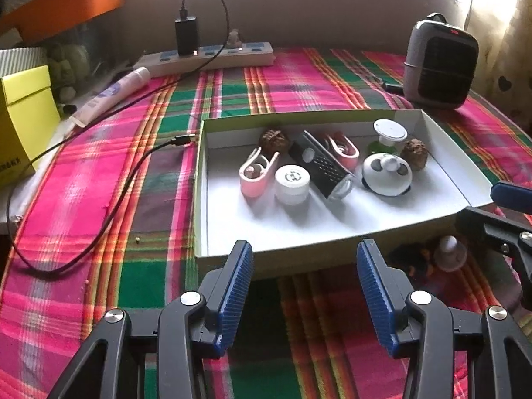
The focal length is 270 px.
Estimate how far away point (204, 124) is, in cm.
23.1
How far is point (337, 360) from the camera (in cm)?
13.0
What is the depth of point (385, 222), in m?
0.208
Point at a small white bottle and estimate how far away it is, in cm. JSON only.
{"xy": [450, 251], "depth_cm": 16.9}
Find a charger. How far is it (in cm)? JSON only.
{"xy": [186, 35], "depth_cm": 38.9}
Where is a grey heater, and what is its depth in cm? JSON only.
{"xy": [439, 60], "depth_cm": 32.7}
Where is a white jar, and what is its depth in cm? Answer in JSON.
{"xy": [291, 182], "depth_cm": 20.4}
